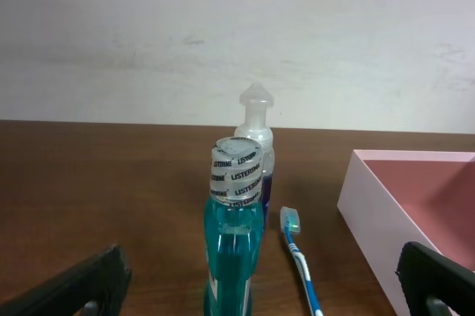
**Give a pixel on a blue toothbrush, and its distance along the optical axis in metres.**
(298, 262), 0.308 m

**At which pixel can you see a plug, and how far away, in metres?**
The camera can't see the plug from here.

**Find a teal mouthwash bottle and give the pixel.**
(235, 237)

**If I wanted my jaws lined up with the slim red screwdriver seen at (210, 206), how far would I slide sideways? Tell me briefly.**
No slim red screwdriver in view, so I can't say.

